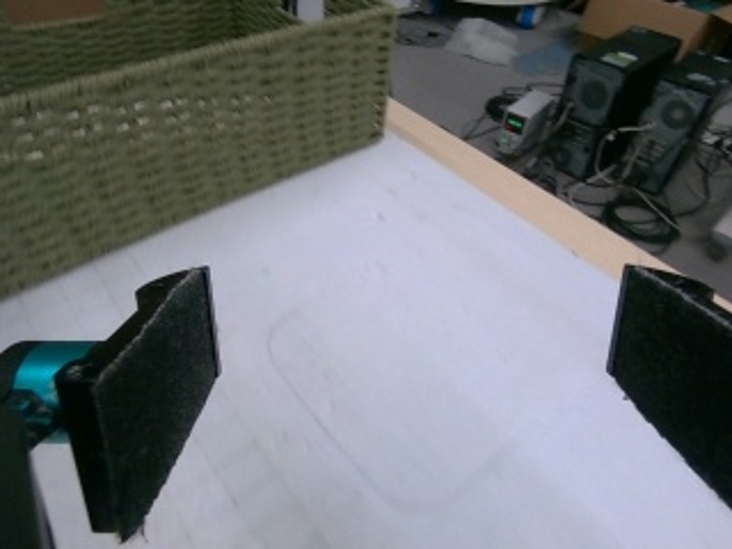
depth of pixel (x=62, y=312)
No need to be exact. About 31cm
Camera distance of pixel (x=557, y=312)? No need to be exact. About 33cm
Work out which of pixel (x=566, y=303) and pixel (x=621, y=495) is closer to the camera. Pixel (x=621, y=495)
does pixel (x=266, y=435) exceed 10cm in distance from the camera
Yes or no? Yes
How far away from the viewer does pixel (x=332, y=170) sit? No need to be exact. About 43cm
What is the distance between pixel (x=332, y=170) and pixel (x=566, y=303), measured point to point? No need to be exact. About 22cm
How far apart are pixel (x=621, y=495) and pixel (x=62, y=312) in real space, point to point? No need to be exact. About 33cm
